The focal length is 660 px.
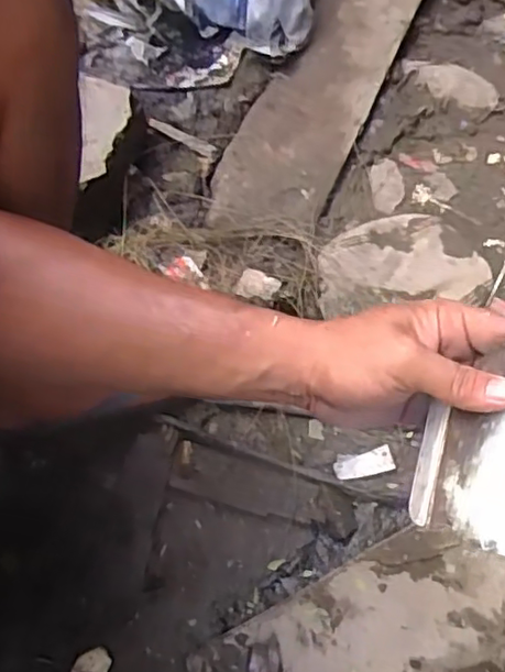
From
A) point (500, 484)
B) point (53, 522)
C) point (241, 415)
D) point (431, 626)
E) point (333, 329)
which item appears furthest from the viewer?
point (241, 415)

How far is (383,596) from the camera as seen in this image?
0.667 m

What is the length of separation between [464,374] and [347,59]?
0.852m

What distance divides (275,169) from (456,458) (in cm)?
67.9

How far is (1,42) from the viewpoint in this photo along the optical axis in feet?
1.382

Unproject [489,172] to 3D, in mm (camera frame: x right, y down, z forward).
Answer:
(344, -234, 986)

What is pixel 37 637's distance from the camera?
647mm

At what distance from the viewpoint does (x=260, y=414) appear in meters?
0.786

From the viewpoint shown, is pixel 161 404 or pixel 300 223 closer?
pixel 161 404

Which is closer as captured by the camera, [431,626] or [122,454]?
[431,626]

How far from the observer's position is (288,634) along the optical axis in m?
0.655

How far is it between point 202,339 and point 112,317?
0.056 meters

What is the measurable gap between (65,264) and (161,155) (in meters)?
0.579

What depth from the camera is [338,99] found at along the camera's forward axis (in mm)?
1037

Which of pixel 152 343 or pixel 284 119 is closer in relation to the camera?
pixel 152 343

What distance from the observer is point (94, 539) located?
2.317 feet

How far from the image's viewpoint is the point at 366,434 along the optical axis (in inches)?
30.30

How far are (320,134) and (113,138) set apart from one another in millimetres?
306

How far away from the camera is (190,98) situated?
1039 mm

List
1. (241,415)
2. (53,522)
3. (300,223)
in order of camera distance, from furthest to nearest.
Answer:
(300,223)
(241,415)
(53,522)

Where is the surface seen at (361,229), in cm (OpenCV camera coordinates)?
(14.9, -14.1, 91.9)

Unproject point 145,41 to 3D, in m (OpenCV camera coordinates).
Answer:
(-0.158, -0.438, 1.089)

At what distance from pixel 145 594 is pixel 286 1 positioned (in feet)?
2.863
